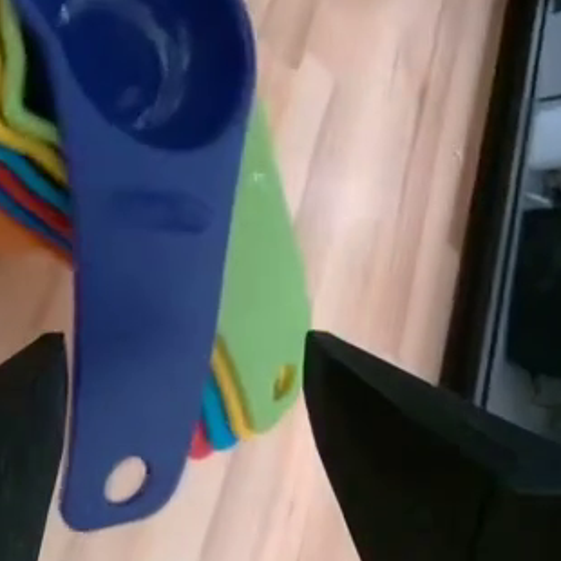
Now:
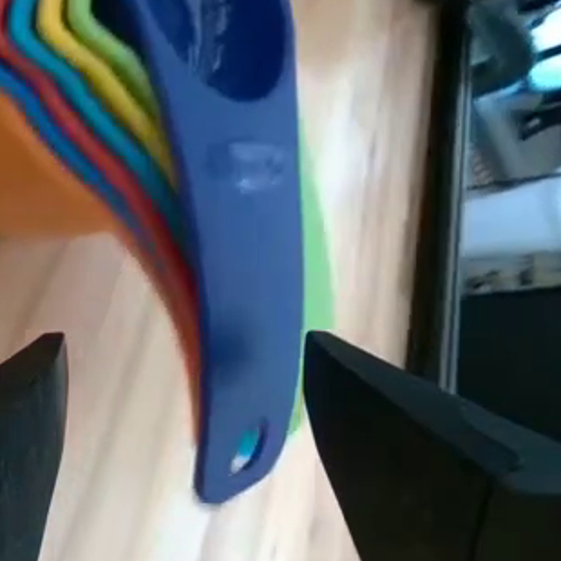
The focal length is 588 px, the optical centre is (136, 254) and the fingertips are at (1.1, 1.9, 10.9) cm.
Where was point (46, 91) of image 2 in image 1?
out of view
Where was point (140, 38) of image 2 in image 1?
[61, 119]
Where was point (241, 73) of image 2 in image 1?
[194, 115]
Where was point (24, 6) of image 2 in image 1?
out of view
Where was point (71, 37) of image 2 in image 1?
[4, 125]
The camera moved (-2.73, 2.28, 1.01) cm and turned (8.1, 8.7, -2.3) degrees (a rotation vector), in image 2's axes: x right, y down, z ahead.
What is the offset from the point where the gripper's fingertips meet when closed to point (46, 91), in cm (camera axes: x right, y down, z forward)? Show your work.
Same point in image 1: out of view, so can't triangulate
Depth ≈ 9.6 cm
Right of the camera = (x − centre x) × depth ÷ focal length = (46 − 136) × 9.6 ÷ 588 = -1.5 cm
Down from the camera = (y − centre y) × depth ÷ focal length = (91 − 254) × 9.6 ÷ 588 = -2.7 cm
From the fingertips = (right, down, depth) − fingertips = (-1.5, -2.7, 9.6) − (1.1, 1.9, 10.9) = (-2.6, -4.6, -1.3) cm
Between the fingers? no
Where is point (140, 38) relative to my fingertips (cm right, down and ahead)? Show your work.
Same point in image 1: (61, 119)
Lens distortion: small
With the camera's turn undone = (61, 119) rotated by (-8.1, -8.7, 2.3) degrees = (-26, 197)
Parallax in x = -26 − 140 = -166 px
Pixels from centre = -26 − 136 = -162 px
Depth = (focal length × move right − pixels from centre × move ahead) ÷ parallax = (588 × (-2.73) − (-162) × 1.01) ÷ (-166) = (-1605.24 − (-163.62)) ÷ (-166) = -1441.62 ÷ (-166) = 8.7 cm
Right of the camera = (x − centre x) × depth ÷ focal length = (140 − 136) × 8.7 ÷ 588 = 0.1 cm
Down from the camera = (y − centre y) × depth ÷ focal length = (38 − 254) × 8.7 ÷ 588 = -3.2 cm
From the fingertips = (right, down, depth) − fingertips = (0.1, -3.2, 8.7) − (1.1, 1.9, 10.9) = (-1.0, -5.1, -2.2) cm
Between the fingers? no
